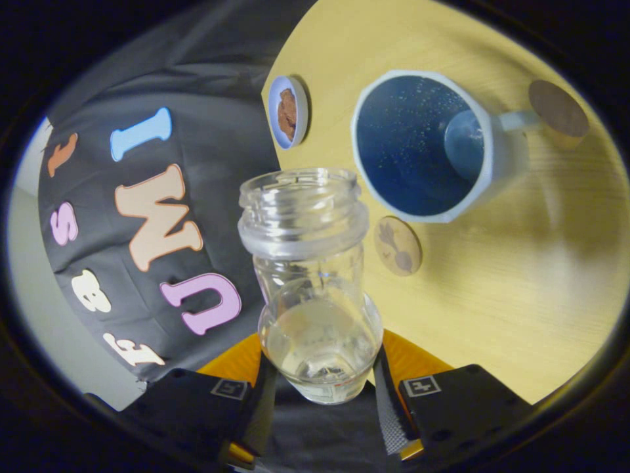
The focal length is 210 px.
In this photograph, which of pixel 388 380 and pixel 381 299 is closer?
pixel 388 380

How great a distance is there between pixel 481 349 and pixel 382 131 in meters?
0.273

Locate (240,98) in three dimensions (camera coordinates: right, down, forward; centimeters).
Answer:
(-30.1, -62.1, 63.5)

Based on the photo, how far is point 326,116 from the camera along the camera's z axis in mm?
298

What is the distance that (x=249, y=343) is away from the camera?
110 mm

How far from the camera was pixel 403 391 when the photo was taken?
2.20 inches

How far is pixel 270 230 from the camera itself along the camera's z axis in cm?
6.9

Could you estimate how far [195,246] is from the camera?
68.4 centimetres

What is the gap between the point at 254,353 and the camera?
0.324 ft

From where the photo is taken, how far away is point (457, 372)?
0.057 m

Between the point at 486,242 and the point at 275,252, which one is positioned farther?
the point at 486,242

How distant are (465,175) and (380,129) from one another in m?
0.089

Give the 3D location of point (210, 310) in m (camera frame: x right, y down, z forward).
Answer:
(-0.411, 0.323, 0.724)

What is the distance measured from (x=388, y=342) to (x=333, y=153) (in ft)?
1.019

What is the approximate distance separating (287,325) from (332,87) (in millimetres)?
354

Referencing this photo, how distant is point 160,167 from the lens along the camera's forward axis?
1.957 feet

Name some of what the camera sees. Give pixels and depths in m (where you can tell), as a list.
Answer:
- cup (428,144): 0.137 m
- tabletop (514,276)

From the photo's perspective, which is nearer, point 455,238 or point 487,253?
point 487,253
